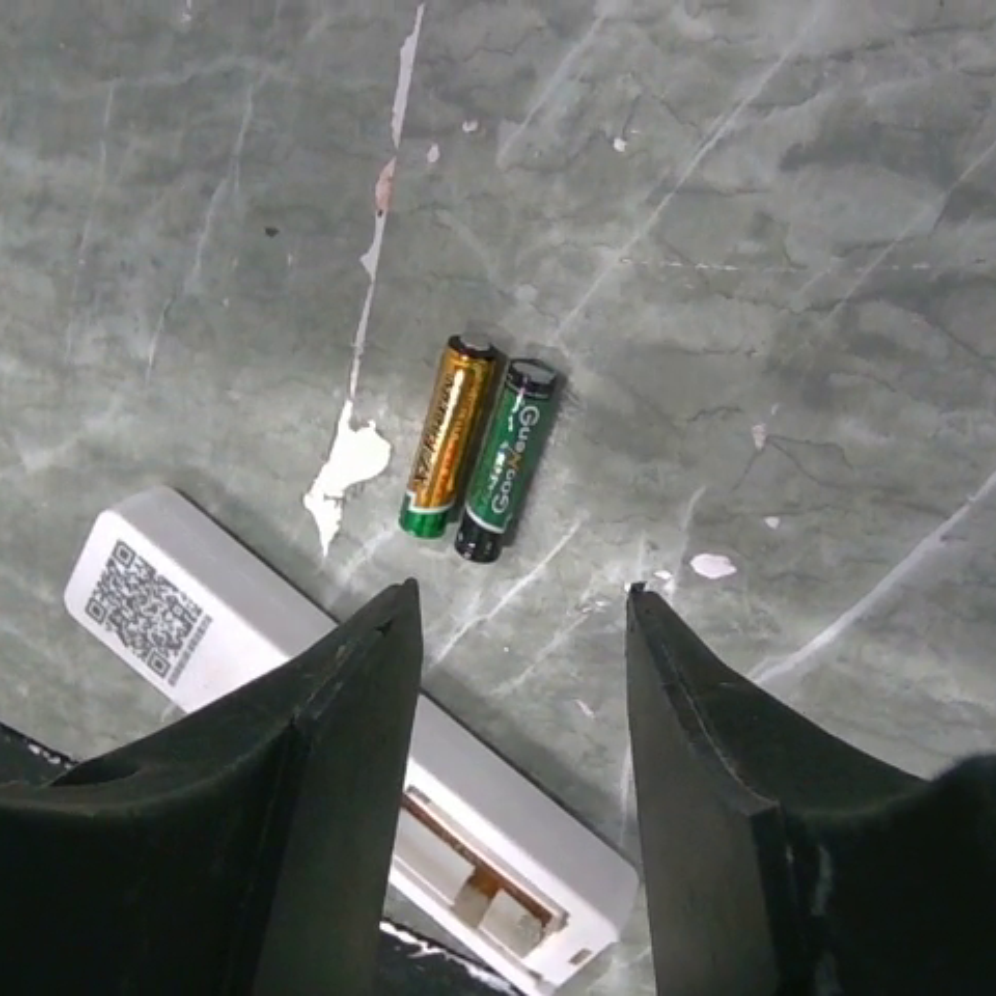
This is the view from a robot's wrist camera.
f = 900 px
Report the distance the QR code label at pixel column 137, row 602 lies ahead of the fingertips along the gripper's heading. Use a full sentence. The axial distance from the jaws to the QR code label at pixel column 137, row 602 is 0.031 meters.
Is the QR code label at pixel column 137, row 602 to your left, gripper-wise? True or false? True
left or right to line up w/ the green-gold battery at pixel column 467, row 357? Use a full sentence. The side of the gripper that the green-gold battery at pixel column 467, row 357 is on is the left.
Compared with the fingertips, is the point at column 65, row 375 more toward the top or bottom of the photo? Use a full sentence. The point at column 65, row 375 is closer to the top edge than the fingertips.
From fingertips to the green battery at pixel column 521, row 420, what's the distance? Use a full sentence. The gap between the jaw tips and the green battery at pixel column 521, row 420 is about 0.041 meters.
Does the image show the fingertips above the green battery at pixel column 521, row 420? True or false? False.
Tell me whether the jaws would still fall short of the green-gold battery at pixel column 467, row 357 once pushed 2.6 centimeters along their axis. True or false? True
